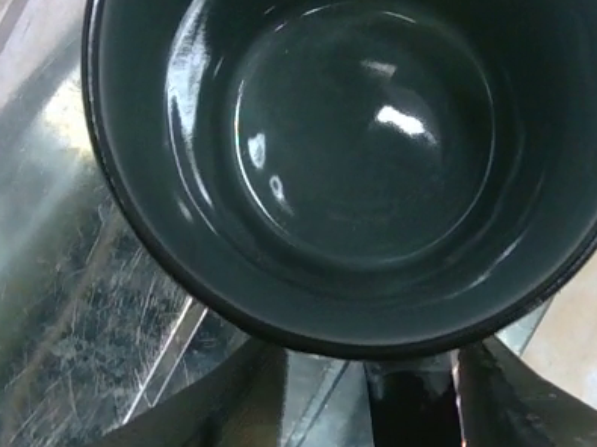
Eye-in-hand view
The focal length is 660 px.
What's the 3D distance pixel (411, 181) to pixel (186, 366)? roughly 3.8 inches
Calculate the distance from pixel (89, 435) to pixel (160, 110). roughly 4.7 inches
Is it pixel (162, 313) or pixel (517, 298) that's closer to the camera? pixel (517, 298)
